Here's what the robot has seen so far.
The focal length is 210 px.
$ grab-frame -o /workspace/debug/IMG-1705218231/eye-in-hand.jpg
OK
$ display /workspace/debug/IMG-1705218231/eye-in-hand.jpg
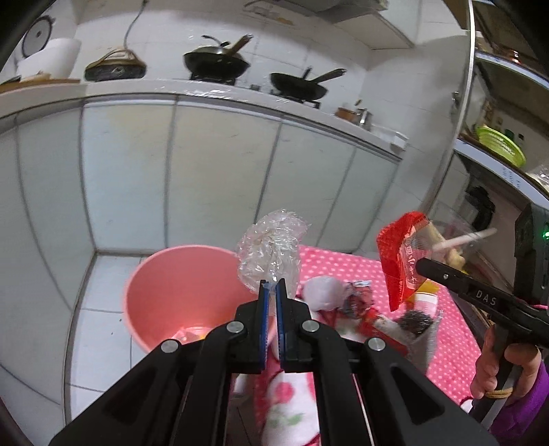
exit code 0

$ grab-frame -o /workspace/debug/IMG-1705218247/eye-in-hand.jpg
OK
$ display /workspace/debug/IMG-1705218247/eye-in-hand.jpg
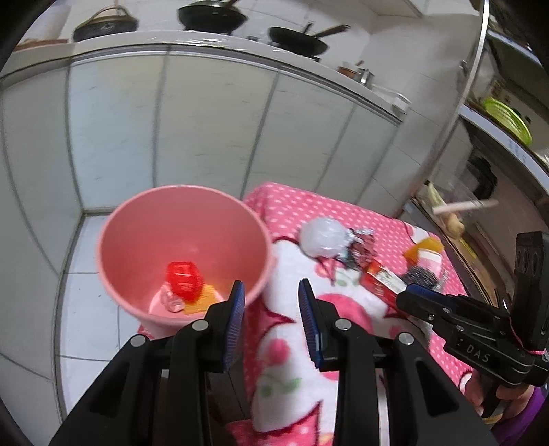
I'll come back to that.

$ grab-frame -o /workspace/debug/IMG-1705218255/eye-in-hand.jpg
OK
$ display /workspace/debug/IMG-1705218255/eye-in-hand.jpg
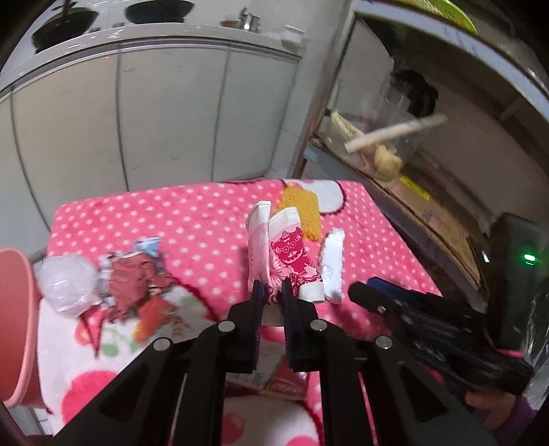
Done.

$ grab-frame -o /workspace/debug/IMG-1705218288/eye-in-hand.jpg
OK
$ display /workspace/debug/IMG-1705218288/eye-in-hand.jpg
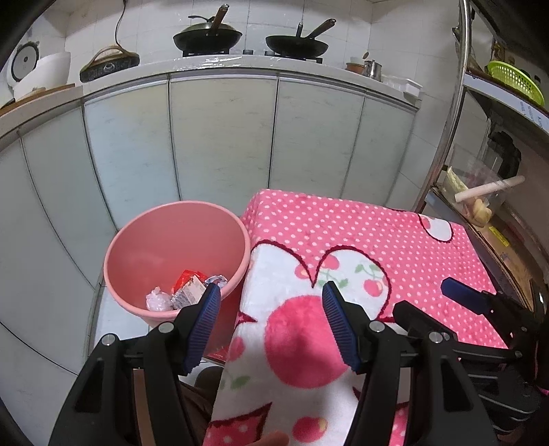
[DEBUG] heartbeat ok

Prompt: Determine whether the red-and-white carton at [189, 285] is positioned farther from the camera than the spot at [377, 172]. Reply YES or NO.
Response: NO

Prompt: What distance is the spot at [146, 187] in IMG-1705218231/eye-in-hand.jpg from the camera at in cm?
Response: 69.4 cm

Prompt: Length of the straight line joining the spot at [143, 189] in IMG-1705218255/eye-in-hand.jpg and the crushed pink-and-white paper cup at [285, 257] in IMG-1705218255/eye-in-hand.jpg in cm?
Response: 81.4 cm

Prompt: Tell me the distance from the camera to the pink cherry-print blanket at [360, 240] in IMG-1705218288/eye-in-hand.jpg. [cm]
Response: 32.9 cm

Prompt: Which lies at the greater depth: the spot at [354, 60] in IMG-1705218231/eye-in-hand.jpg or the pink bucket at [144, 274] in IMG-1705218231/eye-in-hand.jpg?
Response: The spot at [354, 60] in IMG-1705218231/eye-in-hand.jpg

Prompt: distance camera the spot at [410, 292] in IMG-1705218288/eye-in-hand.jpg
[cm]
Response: 25.8 cm

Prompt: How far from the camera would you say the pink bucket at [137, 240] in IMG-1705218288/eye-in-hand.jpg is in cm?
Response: 31.5 cm

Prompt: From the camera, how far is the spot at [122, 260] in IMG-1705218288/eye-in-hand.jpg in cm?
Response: 27.6 cm

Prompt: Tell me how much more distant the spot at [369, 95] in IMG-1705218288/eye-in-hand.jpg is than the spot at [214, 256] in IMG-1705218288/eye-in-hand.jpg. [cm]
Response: 30.9 cm

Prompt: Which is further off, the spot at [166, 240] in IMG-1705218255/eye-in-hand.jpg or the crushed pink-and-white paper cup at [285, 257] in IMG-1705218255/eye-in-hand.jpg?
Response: The spot at [166, 240] in IMG-1705218255/eye-in-hand.jpg

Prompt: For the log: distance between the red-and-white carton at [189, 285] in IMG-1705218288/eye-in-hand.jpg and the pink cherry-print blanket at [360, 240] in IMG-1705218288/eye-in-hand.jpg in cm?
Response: 30.8 cm

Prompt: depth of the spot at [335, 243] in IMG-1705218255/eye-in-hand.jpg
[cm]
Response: 25.1 cm

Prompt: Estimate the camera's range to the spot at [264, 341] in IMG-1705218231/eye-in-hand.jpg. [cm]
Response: 7.6 cm

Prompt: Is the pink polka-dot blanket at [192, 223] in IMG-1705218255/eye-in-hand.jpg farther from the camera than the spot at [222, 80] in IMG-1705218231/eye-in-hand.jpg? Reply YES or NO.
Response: NO

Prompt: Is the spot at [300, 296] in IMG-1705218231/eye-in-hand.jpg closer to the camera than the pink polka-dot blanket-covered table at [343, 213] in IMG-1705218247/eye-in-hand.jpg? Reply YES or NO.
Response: YES

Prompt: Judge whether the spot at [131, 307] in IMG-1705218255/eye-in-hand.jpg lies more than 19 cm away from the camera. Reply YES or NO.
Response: NO

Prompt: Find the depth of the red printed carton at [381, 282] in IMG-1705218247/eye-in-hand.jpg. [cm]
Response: 26.1 cm

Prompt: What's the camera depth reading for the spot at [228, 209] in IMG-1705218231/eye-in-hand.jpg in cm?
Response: 87.6 cm

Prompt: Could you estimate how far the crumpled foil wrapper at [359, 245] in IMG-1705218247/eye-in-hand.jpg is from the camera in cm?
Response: 27.3 cm

